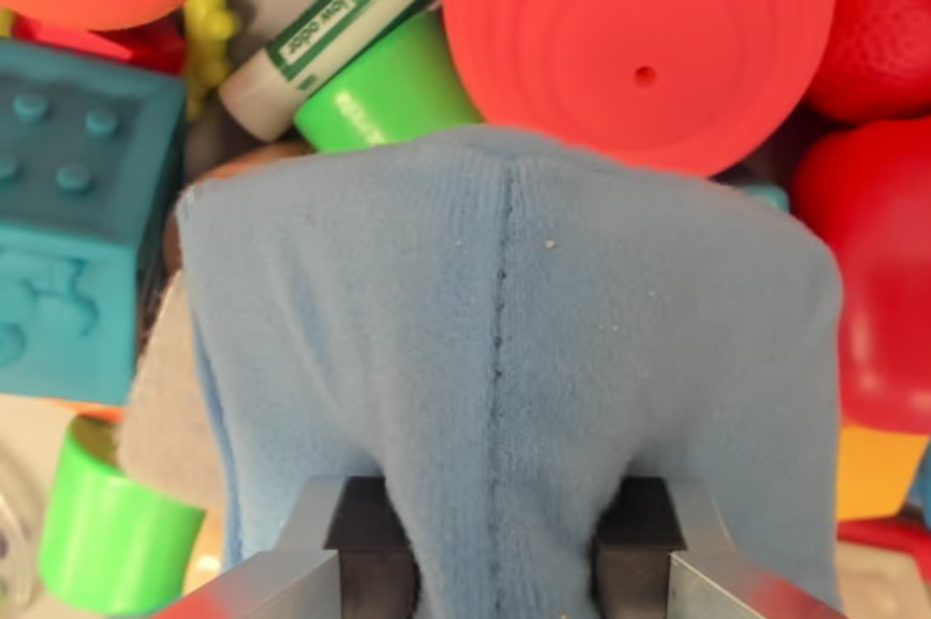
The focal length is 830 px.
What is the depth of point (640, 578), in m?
0.098
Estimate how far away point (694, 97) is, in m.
0.147
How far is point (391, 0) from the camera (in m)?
0.201
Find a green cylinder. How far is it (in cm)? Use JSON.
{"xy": [119, 539], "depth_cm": 21.6}
